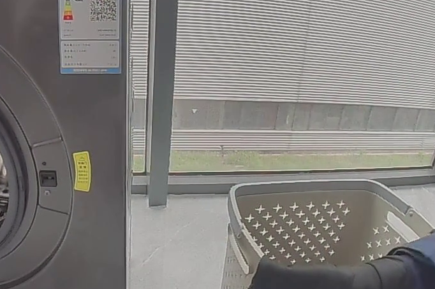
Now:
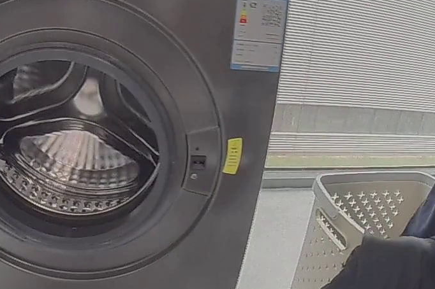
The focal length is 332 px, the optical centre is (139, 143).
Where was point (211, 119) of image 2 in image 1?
[53, 130]
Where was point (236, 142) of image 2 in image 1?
[83, 155]
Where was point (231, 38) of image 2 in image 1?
[58, 39]
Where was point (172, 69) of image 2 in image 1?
[3, 77]
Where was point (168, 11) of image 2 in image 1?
out of view
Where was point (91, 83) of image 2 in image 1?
out of view
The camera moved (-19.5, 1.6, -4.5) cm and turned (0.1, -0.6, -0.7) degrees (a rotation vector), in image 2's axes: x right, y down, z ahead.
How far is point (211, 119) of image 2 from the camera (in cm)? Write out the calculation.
Same point in image 1: (53, 130)
Lens distortion: small
With the camera's turn undone = (53, 130) rotated by (-0.1, 0.6, 0.7) degrees = (57, 130)
Shift in x = 57 - 211 = -154 px
Pixels from centre = 57 - 139 = -82 px
Depth = (focal length * move right - pixels from centre * move ahead) / shift = (332 * (-19.5) - (-82) * (-4.5)) / (-154) = (-6474 - 369) / (-154) = -6843 / (-154) = 44.4 cm
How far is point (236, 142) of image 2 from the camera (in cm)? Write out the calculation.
Same point in image 1: (83, 155)
Lens distortion: small
With the camera's turn undone = (83, 155) rotated by (-0.1, 0.6, 0.7) degrees = (86, 155)
Shift in x = 86 - 236 = -150 px
Pixels from centre = 86 - 139 = -53 px
Depth = (focal length * move right - pixels from centre * move ahead) / shift = (332 * (-19.5) - (-53) * (-4.5)) / (-150) = (-6474 - 238.5) / (-150) = -6712.5 / (-150) = 44.8 cm
